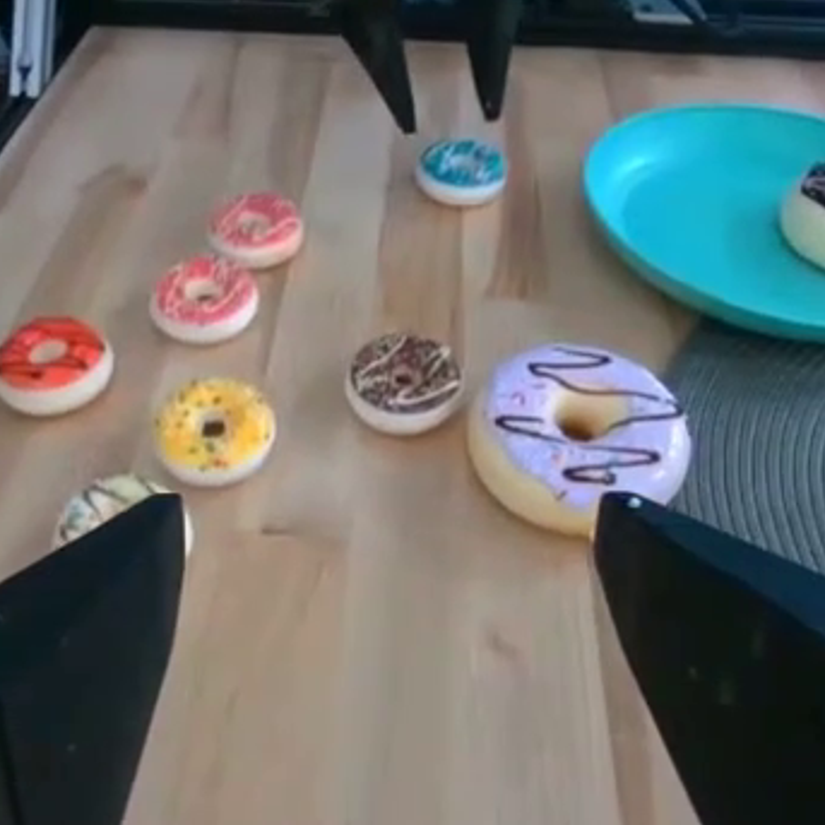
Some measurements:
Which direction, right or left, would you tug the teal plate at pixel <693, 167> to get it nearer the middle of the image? left
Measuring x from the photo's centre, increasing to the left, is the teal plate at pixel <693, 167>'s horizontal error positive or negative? negative
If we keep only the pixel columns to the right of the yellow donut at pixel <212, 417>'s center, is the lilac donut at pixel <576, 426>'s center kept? yes
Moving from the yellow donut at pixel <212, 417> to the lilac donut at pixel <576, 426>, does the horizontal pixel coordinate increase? yes
